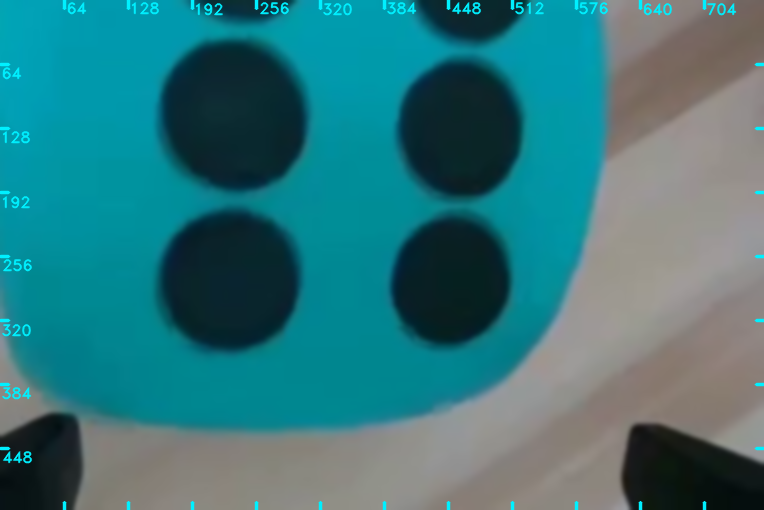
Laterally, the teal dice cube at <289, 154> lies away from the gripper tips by 0.010 m left.
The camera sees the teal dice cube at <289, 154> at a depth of 0.088 m.
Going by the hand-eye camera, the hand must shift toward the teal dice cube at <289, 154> up.
